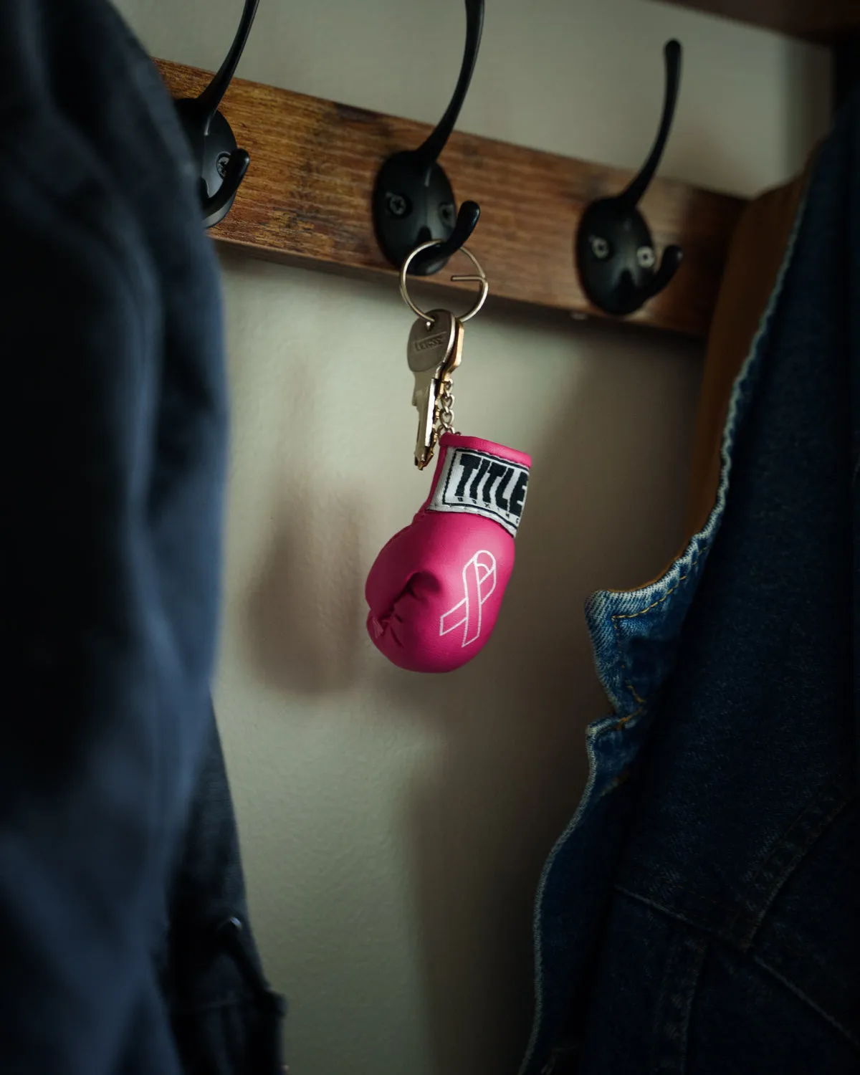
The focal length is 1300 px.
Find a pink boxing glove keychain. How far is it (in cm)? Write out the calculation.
Pixel: (451, 520)
Opposite edges: (438, 669), (464, 249)
Apparent size = √((464 - 438)² + (669 - 249)²) = 421 px
Real size ≈ 15.0 cm
Depth = focal length × real size / apparent size = 1300 × 15.0 / 421 = 46.3 cm
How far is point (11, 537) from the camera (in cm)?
31.6
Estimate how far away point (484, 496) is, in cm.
46.5
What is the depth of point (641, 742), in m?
0.516
